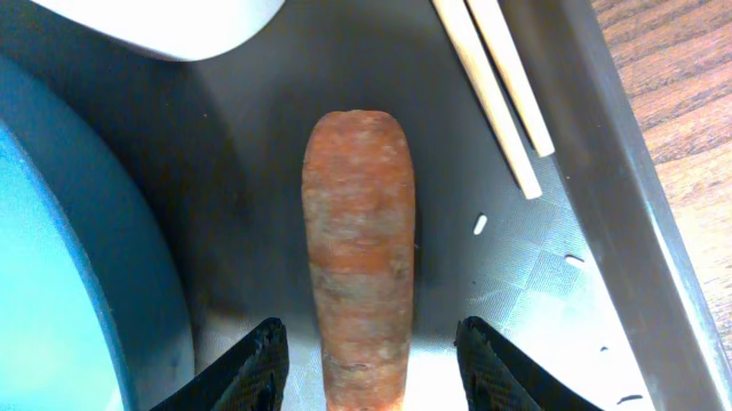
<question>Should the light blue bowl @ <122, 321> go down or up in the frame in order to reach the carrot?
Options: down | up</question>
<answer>up</answer>
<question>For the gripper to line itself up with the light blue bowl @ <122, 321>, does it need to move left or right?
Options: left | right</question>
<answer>left</answer>
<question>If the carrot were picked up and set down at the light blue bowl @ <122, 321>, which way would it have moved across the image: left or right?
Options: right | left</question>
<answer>left</answer>
